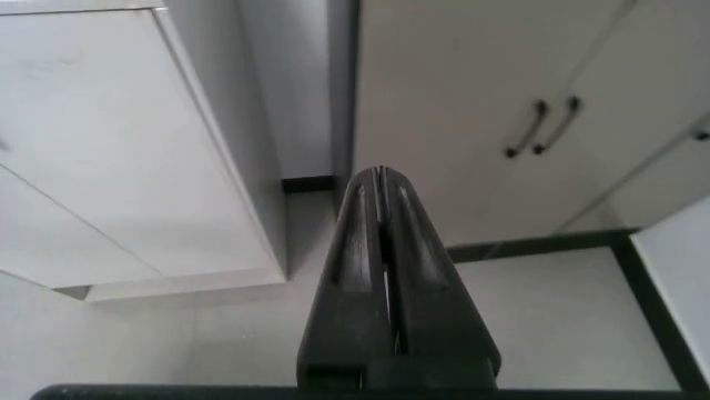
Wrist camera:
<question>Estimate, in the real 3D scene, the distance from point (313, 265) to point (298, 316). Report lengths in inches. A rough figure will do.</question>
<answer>about 7 in</answer>
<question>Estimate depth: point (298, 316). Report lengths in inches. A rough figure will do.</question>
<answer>about 41 in</answer>
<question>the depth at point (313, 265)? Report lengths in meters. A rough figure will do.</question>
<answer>about 1.15 m</answer>
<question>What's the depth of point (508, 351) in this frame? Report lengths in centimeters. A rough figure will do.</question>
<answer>about 108 cm</answer>
